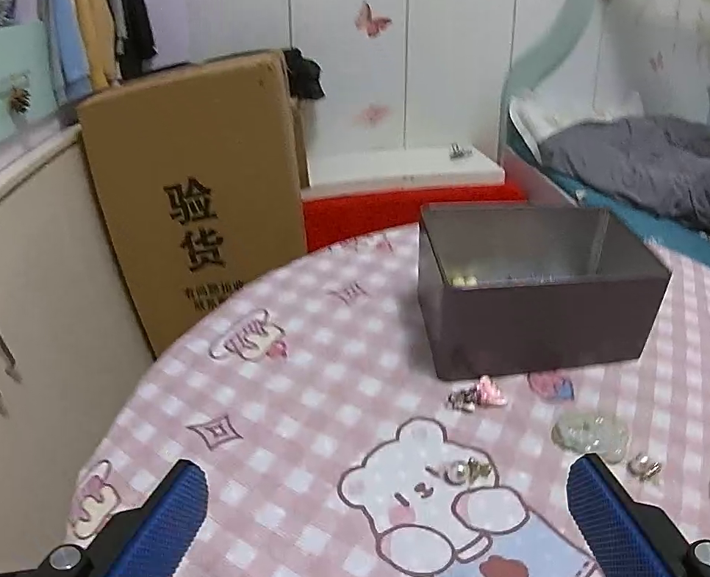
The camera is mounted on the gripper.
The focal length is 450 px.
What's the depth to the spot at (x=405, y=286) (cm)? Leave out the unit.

33.6

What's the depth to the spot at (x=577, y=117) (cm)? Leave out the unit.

147.9

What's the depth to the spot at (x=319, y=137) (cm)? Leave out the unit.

157.4

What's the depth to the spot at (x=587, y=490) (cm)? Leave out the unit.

9.0

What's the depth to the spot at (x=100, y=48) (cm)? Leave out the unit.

86.6

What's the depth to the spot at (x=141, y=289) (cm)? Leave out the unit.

101.2

